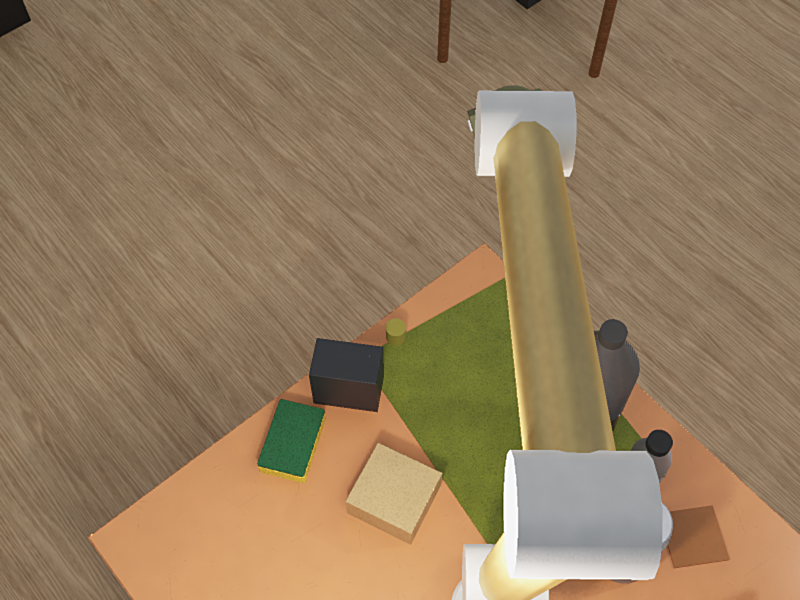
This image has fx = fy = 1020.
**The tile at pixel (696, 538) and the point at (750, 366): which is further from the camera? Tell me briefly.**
My answer is the point at (750, 366).

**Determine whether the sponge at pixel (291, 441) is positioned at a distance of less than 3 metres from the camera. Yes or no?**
Yes.

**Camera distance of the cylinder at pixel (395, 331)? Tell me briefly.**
I'd say 1.43 metres.

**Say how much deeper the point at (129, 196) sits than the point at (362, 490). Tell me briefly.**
1.05 metres farther.

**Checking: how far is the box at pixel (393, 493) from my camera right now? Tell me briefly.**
Depth: 1.29 metres.

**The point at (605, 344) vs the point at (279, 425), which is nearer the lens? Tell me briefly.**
The point at (605, 344) is in front.

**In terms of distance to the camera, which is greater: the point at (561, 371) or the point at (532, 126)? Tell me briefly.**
The more distant is the point at (532, 126).

